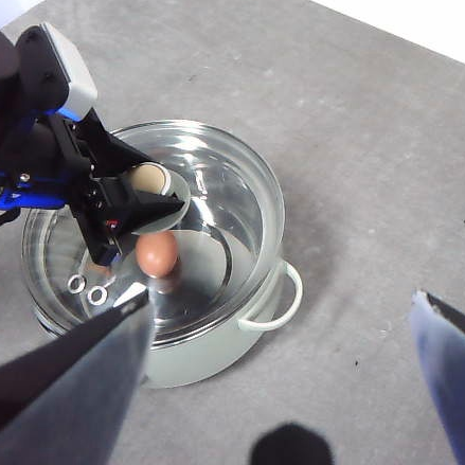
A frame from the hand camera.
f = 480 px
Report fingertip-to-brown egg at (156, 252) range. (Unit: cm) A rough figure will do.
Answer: 37
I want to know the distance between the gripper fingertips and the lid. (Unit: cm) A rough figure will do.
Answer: 42
